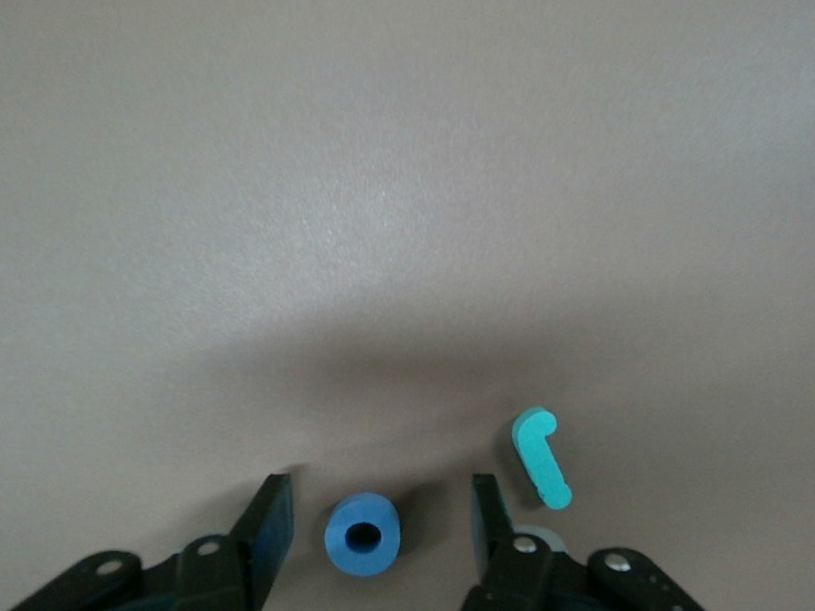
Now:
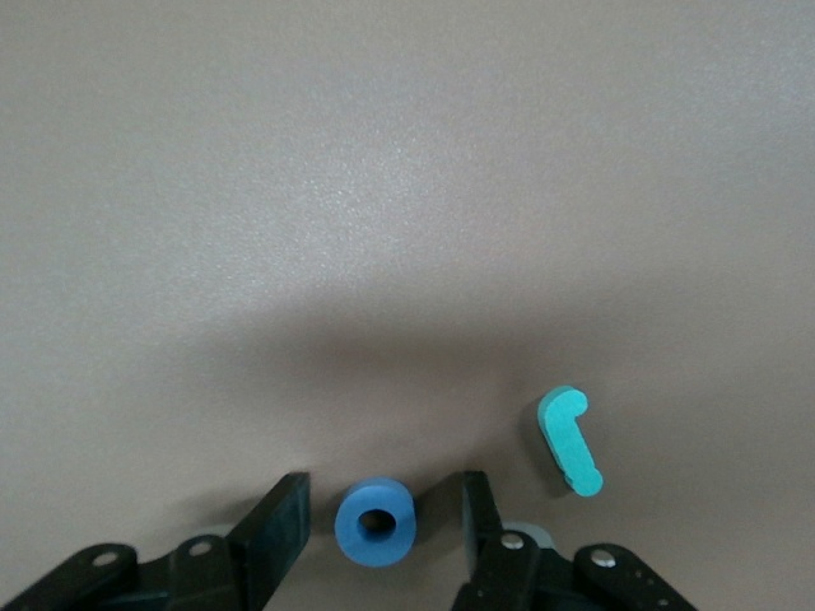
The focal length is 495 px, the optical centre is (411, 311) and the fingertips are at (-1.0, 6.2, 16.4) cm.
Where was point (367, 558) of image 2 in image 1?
[355, 568]
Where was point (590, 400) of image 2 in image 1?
[559, 421]
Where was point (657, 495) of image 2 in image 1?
[623, 508]
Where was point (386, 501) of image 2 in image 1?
[372, 515]
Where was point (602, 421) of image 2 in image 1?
[572, 440]
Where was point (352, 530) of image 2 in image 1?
[340, 542]
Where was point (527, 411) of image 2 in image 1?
[503, 431]
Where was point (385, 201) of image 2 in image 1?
[385, 213]
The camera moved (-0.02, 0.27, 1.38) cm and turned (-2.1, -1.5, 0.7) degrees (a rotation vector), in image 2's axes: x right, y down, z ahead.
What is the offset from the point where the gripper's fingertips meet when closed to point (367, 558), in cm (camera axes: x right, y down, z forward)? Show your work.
Same point in image 1: (355, 568)
Lens distortion: small, but the shift is too small to rely on once the turn is undone
Depth ≈ 14.7 cm
Right of the camera = (x - centre x) · depth / focal length = (367 - 411) · 14.7 / 495 = -1.3 cm
Down from the camera = (y - centre y) · depth / focal length = (558 - 311) · 14.7 / 495 = 7.3 cm
From the fingertips = (right, down, depth) - fingertips = (-1.3, 7.3, 14.7) - (-1.0, 6.2, 16.4) = (-0.3, 1.1, -1.7) cm
Between the fingers? maybe
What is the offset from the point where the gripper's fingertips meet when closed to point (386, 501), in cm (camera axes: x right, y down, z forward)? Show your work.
Same point in image 1: (372, 515)
Lens distortion: small
Without the rotation = (372, 515) rotated by (2.1, 1.5, -0.7) degrees = (388, 494)
Disparity in y = 494 - 501 = -7 px, too small to triangulate
Depth ≈ 14.6 cm
Right of the camera = (x - centre x) · depth / focal length = (386 - 411) · 14.6 / 495 = -0.7 cm
Down from the camera = (y - centre y) · depth / focal length = (501 - 311) · 14.6 / 495 = 5.6 cm
From the fingertips = (right, down, depth) - fingertips = (-0.7, 5.6, 14.6) - (-1.0, 6.2, 16.4) = (0.3, -0.6, -1.8) cm
Between the fingers? yes
